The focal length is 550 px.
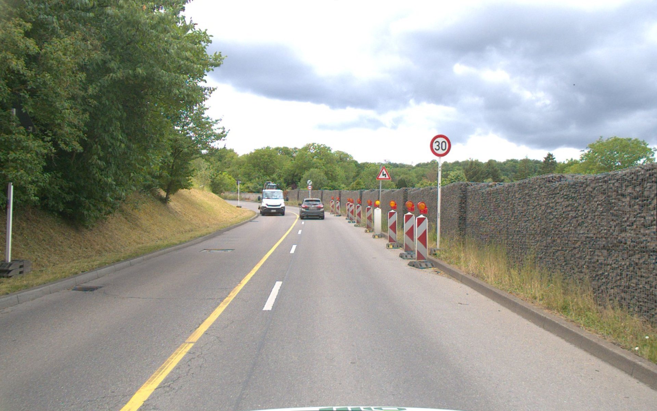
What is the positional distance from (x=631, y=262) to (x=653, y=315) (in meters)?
0.80

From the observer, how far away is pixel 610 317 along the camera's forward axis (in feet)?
23.1

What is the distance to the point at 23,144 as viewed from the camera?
9435 millimetres

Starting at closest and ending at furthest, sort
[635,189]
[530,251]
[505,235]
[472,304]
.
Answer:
[635,189], [472,304], [530,251], [505,235]

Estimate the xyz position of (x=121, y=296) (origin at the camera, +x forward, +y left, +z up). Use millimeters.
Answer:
(9118, 3511, -1483)

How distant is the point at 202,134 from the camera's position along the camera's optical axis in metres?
26.4

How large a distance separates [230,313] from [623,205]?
18.3 ft

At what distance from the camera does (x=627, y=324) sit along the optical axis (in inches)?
242

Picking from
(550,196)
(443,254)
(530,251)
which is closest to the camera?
(550,196)

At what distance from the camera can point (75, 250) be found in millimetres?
14114

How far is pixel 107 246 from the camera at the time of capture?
52.5 ft

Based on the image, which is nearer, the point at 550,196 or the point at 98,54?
the point at 550,196

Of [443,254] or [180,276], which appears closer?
[180,276]

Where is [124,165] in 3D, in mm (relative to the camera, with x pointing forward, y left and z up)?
(16316, 6184, 1040)

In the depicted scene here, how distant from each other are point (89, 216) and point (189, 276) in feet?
17.2

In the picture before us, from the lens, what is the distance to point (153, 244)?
18.0 m

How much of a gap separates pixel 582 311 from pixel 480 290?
2.61 metres

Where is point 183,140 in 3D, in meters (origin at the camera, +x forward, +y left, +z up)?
(25.45, 6.95, 2.69)

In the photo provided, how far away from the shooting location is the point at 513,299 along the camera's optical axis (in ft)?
27.7

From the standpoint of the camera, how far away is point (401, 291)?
9.82 m

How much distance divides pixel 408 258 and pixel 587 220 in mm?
7274

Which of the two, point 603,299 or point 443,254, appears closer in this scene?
point 603,299

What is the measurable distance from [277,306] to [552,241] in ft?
16.0
